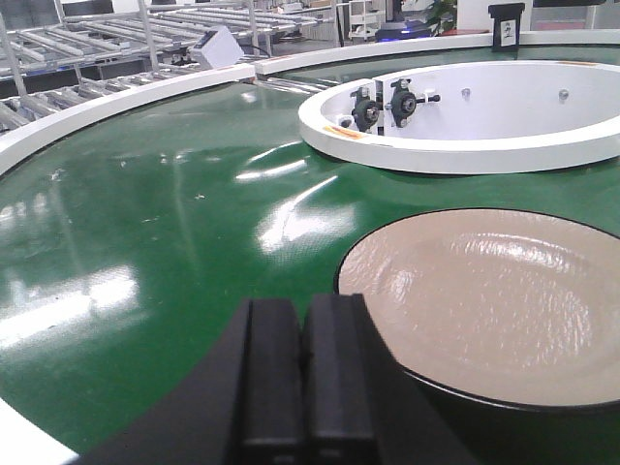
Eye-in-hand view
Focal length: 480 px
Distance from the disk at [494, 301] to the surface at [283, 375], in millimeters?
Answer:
265
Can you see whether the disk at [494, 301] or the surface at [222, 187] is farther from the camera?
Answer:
surface at [222, 187]
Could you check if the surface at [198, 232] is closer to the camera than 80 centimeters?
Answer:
yes
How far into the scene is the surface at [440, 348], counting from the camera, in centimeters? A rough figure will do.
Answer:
28
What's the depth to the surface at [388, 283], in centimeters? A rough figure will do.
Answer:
34
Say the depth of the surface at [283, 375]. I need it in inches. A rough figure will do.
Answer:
4
